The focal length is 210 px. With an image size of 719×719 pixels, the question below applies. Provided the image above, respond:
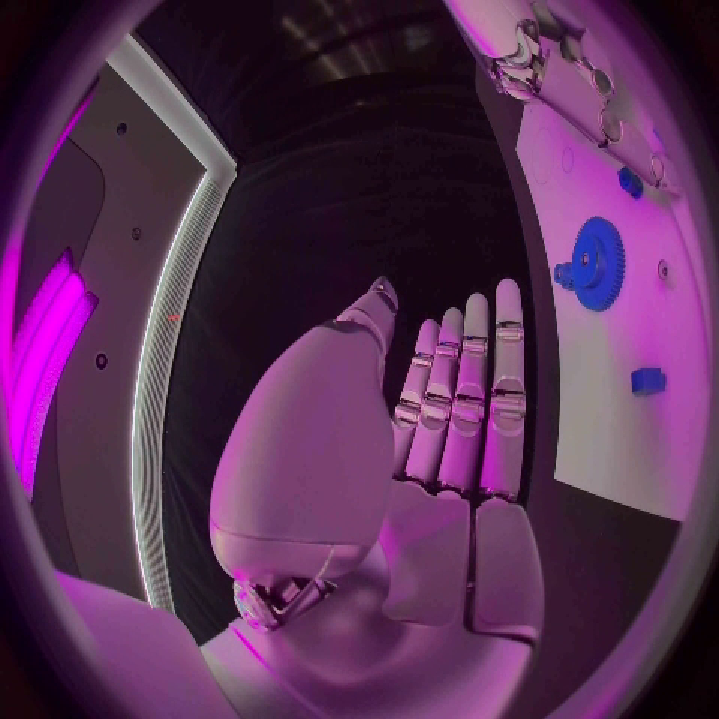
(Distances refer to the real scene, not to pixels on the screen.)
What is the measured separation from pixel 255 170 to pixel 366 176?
2.949ft

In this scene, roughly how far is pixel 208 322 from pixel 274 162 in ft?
2.871

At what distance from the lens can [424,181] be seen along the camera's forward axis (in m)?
0.639

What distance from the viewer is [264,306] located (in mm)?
736

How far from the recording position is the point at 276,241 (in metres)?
0.792

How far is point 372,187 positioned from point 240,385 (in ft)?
2.664

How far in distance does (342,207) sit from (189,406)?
3.386 feet

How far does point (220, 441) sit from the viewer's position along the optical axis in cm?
68.7

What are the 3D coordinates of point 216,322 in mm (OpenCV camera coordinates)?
(-700, -138, 812)

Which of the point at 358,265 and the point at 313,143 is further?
the point at 313,143

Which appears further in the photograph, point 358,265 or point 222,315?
point 222,315

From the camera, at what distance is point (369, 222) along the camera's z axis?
0.672 meters

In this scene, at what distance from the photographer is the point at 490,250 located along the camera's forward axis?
0.525 m

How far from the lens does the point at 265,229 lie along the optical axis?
2.738 ft

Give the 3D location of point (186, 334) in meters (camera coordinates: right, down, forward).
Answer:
(-0.998, -0.109, 0.883)

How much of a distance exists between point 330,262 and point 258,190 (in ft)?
2.512

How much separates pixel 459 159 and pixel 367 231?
1.542 ft

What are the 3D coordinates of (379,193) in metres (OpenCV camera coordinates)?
(0.063, -0.510, 0.685)

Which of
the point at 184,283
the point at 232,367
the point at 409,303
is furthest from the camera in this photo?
the point at 184,283

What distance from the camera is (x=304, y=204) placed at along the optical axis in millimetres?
791

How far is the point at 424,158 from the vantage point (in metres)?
0.660

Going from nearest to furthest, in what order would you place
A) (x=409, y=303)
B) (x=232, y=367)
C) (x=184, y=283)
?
(x=409, y=303), (x=232, y=367), (x=184, y=283)

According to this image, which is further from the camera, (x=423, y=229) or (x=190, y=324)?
(x=190, y=324)
